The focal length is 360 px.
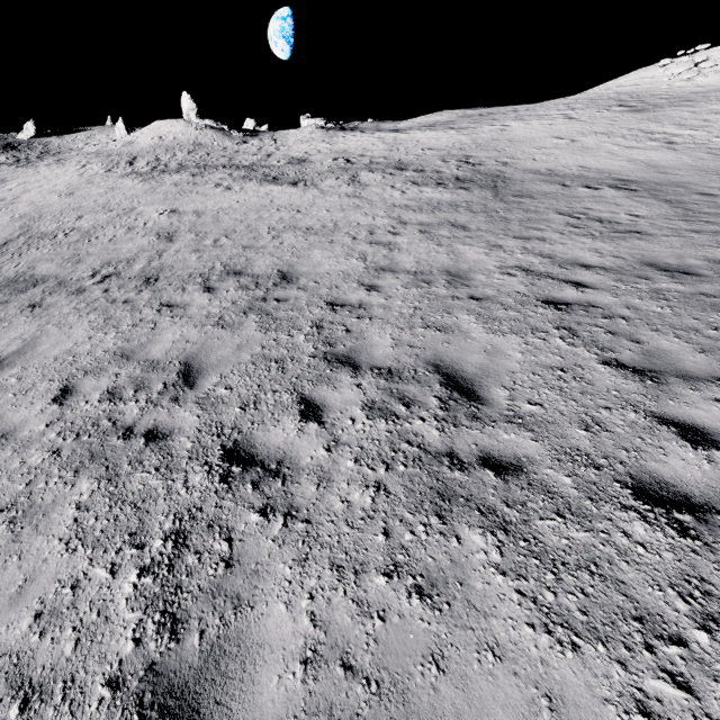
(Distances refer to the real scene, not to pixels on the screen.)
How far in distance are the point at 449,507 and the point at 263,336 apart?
14.7 ft

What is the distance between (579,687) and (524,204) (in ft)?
44.6

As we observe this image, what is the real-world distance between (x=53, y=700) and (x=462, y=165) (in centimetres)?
2182

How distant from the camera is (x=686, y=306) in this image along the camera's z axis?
5832mm

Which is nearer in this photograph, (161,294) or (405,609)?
(405,609)

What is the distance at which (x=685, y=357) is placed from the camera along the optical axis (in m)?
4.73

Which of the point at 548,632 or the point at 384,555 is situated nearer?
the point at 548,632

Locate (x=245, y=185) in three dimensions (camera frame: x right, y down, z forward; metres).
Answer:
(-6.29, -9.64, 19.83)

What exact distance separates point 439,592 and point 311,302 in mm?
6016

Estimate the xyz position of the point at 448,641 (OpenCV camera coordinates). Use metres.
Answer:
(0.59, 1.88, 2.40)

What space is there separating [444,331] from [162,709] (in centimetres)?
530

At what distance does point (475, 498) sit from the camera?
330 cm

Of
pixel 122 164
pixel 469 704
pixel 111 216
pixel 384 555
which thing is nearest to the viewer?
pixel 469 704

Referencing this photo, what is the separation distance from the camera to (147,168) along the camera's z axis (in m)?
29.6

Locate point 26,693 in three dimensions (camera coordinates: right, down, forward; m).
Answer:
(-2.25, 2.25, 2.43)

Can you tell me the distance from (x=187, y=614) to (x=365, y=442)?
2155mm

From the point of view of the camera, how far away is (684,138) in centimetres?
1952

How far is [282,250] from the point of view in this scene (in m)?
11.0

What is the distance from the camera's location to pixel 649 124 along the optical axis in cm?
2308

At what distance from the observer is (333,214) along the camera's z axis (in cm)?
1385

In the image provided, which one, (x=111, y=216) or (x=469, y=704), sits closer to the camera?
(x=469, y=704)

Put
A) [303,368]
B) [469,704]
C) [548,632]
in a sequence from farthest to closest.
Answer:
[303,368] → [548,632] → [469,704]

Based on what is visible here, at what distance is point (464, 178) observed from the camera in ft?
54.6
